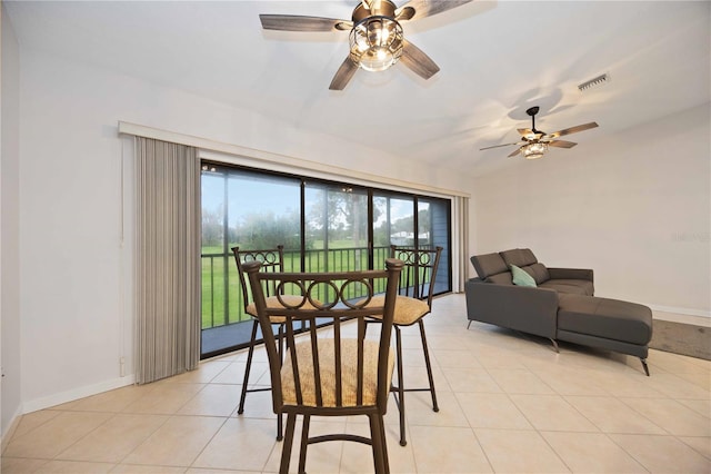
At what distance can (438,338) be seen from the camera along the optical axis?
3.10 m

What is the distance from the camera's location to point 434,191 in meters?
4.98

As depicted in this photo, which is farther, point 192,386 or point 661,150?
point 661,150

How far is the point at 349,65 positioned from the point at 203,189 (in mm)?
1806

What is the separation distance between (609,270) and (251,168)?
19.4ft

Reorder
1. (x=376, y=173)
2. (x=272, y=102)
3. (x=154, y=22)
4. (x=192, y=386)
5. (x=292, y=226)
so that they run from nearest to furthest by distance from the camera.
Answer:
1. (x=154, y=22)
2. (x=192, y=386)
3. (x=272, y=102)
4. (x=292, y=226)
5. (x=376, y=173)

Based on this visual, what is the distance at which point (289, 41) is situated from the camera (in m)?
1.95

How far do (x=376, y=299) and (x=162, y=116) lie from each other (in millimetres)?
2252

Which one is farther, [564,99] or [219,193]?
[564,99]

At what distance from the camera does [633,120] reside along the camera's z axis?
4.18 metres

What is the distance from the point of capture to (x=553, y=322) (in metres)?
2.71

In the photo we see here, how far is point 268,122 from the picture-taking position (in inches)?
111

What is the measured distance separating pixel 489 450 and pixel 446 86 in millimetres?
2893

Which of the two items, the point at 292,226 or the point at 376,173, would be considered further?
the point at 376,173

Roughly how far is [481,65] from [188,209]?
9.35 ft

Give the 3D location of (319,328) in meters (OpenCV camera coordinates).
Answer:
(-0.45, 1.14, 3.38)

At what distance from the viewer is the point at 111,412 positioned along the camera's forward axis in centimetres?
179

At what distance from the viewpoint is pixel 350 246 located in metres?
3.87

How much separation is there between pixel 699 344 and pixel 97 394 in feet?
18.3

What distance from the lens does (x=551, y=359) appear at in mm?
2551

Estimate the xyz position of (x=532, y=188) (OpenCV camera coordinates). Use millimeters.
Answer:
(3541, -966, 5441)

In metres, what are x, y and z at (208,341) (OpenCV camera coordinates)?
(-1.52, 1.07, 2.82)

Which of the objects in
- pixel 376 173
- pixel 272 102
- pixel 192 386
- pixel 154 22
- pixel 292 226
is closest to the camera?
pixel 154 22
